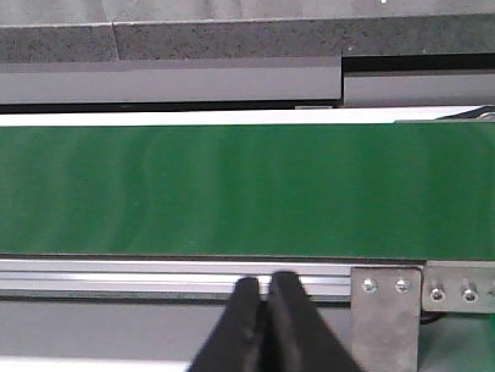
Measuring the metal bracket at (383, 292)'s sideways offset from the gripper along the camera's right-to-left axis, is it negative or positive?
negative

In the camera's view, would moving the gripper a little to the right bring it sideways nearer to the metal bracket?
yes

